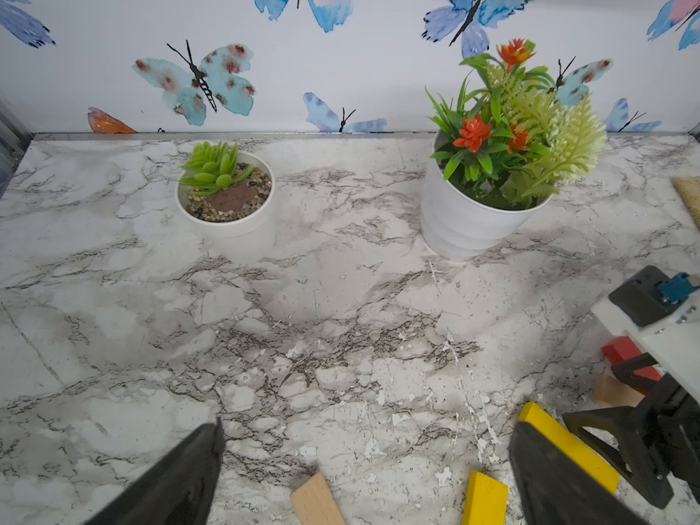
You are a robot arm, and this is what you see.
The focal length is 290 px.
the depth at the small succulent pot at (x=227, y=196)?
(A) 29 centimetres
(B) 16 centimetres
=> A
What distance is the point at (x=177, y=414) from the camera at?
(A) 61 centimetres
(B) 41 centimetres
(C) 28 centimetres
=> C
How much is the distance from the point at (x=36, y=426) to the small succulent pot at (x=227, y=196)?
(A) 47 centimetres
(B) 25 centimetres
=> B
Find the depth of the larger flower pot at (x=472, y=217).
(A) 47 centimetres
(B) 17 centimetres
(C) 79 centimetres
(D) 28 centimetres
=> D
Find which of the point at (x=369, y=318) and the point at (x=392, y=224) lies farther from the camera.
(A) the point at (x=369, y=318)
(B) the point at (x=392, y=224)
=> B
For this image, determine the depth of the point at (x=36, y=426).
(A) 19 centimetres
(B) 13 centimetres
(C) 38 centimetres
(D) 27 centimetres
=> D
